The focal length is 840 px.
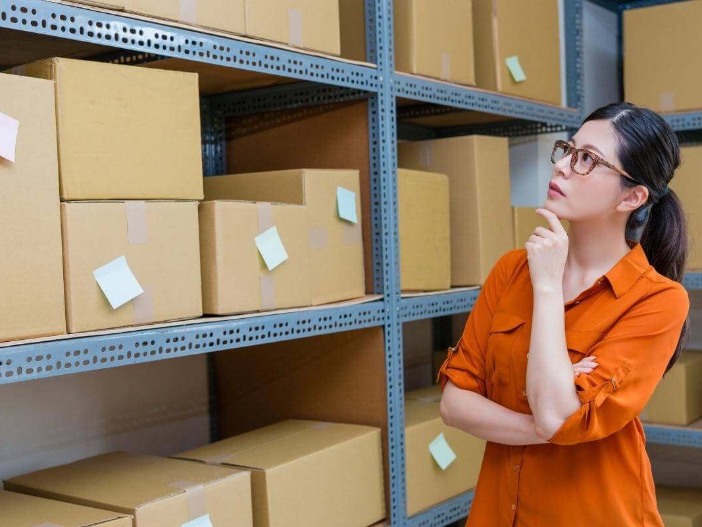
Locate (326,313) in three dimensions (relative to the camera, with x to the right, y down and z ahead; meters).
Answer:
(-0.06, 0.12, 2.05)

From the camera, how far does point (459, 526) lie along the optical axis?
2.97 metres

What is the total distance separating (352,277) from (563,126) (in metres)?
1.31

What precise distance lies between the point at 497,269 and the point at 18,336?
97 centimetres

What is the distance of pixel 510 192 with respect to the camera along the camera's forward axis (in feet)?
10.1

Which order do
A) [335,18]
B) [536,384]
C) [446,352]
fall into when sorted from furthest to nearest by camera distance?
[446,352] > [335,18] > [536,384]

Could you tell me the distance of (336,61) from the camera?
2.08 metres

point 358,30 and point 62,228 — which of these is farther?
point 358,30

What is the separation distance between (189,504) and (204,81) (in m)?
1.06

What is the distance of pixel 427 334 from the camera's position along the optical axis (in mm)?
3262

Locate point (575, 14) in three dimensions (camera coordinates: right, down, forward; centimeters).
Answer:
(86, -95, 323)

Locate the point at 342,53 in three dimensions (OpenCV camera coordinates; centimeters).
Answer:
(-2, -59, 237)

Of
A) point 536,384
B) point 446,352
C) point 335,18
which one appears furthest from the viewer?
point 446,352

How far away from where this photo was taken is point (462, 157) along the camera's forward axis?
2621 mm

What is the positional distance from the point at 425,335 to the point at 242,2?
1.72 meters

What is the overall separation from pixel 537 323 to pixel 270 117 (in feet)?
3.94

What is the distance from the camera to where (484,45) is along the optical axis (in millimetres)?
2730

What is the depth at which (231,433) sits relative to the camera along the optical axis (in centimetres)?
257

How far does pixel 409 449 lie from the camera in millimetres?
2331

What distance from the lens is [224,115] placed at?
2.48m

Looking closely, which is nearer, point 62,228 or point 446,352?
point 62,228

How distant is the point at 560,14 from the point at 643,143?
188cm
